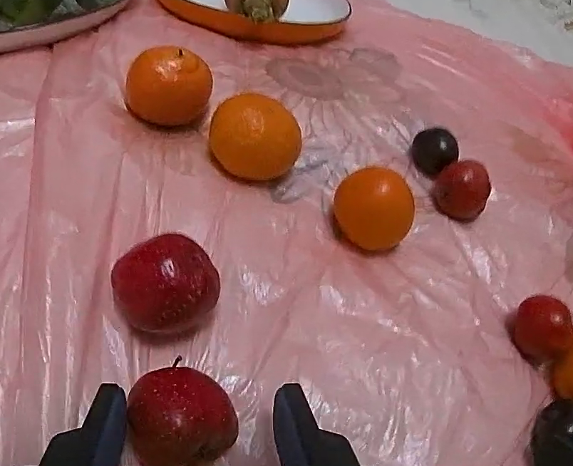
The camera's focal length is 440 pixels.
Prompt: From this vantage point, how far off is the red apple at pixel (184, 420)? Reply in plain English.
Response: The red apple at pixel (184, 420) appears at a camera distance of 10.8 centimetres.

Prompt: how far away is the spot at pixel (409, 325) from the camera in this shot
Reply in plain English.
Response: The camera is separated from the spot at pixel (409, 325) by 17.4 centimetres.

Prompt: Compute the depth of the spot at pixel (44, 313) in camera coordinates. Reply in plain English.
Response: The spot at pixel (44, 313) sits 12.9 centimetres from the camera.

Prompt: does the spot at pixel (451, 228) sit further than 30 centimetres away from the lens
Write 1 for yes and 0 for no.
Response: 0

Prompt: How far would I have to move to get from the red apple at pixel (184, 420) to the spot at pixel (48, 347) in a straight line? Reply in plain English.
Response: The red apple at pixel (184, 420) and the spot at pixel (48, 347) are 5.5 centimetres apart.

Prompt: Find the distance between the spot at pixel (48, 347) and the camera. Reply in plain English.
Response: The camera sees the spot at pixel (48, 347) at a depth of 12.3 centimetres.

